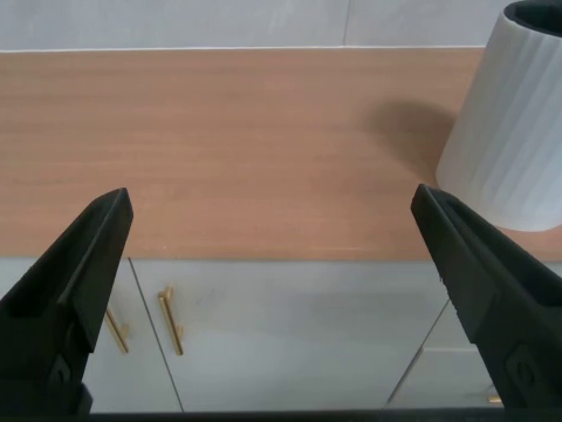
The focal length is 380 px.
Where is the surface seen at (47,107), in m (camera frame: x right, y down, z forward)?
(-0.392, -0.174, 0.592)

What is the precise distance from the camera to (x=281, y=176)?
471 mm

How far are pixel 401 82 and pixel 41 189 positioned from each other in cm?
60.5

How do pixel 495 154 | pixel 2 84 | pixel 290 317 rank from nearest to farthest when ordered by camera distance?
pixel 495 154 → pixel 290 317 → pixel 2 84

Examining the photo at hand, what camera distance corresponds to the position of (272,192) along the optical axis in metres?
0.45

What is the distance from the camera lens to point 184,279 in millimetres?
392

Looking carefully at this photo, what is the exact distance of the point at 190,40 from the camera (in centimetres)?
79.5

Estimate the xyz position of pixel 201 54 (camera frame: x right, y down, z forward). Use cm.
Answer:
(-16.9, -32.8, 77.8)

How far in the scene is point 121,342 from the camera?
1.587 ft

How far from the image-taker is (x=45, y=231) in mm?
382

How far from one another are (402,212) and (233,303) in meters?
0.21

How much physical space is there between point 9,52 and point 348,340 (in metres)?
0.91

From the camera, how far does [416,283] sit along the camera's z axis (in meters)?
0.42

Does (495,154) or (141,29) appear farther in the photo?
(141,29)

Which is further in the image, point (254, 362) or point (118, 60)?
point (118, 60)

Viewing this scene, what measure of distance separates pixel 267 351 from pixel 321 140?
1.016ft

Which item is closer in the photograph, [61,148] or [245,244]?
[245,244]

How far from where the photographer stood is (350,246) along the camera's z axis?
1.275ft

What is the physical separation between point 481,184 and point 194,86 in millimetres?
484

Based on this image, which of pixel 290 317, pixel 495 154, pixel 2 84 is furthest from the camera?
pixel 2 84

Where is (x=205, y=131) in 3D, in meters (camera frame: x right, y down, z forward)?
(-0.113, -0.116, 0.545)

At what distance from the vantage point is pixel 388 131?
0.56 meters

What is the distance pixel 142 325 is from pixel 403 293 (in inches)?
12.62
